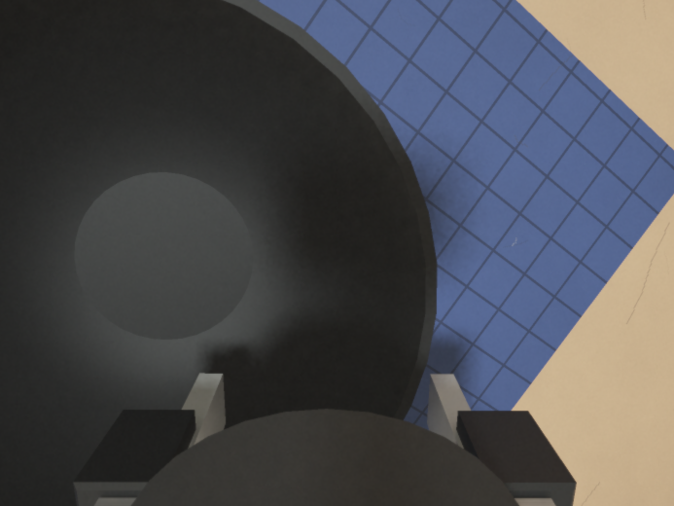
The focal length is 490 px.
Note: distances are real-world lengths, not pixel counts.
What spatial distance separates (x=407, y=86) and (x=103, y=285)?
0.419 feet

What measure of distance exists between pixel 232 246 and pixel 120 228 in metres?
0.038

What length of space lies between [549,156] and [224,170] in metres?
0.124

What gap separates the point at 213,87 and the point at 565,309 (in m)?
0.164

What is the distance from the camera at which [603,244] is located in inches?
8.09

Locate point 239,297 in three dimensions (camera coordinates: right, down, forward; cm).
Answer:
(-3.5, 1.6, 17.8)

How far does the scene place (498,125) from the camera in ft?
0.613

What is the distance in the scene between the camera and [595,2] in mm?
186

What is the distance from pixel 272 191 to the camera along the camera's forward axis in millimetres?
168

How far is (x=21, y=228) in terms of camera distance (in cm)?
15.5

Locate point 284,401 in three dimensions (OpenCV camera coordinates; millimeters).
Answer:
(-18, 50, 165)

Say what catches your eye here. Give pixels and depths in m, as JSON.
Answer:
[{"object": "bowl", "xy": [182, 227], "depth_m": 0.169}]

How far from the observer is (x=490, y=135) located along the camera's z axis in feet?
0.614

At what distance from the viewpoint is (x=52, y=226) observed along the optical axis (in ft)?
0.525

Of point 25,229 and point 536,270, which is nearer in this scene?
point 25,229

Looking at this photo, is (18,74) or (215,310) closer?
(18,74)

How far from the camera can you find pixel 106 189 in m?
0.163
